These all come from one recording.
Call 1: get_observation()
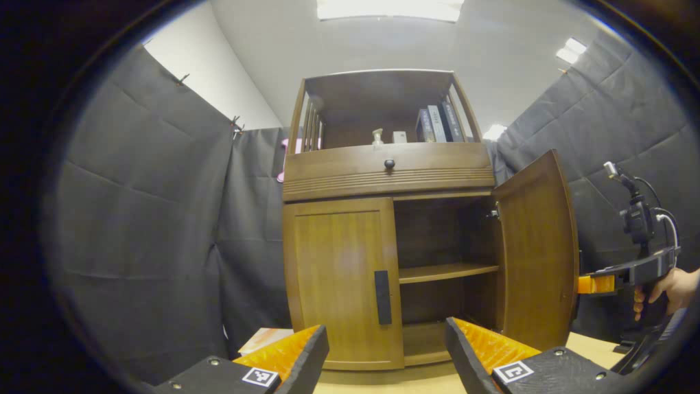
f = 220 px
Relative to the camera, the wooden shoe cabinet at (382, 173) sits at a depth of 58.2 centimeters.
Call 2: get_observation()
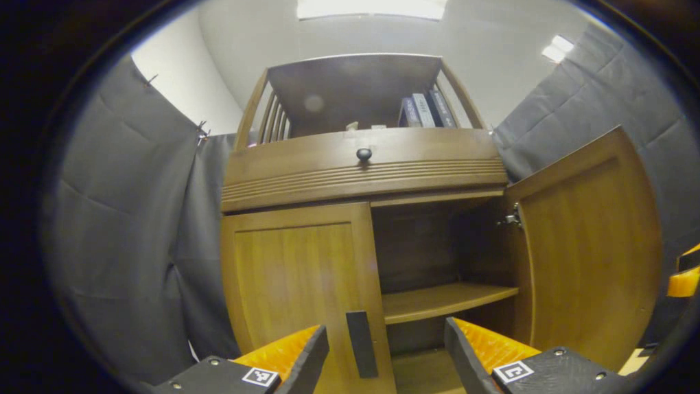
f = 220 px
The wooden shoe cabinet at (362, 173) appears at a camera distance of 40.7 centimeters.
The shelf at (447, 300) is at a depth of 36.2 centimeters.
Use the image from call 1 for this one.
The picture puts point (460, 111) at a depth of 78.6 centimeters.
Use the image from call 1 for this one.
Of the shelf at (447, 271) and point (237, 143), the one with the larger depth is point (237, 143).
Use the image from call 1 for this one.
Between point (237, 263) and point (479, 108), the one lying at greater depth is point (479, 108).
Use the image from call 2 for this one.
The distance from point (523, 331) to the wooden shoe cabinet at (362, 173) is 49.9 centimeters.
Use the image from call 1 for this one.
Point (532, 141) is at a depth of 98.1 centimeters.
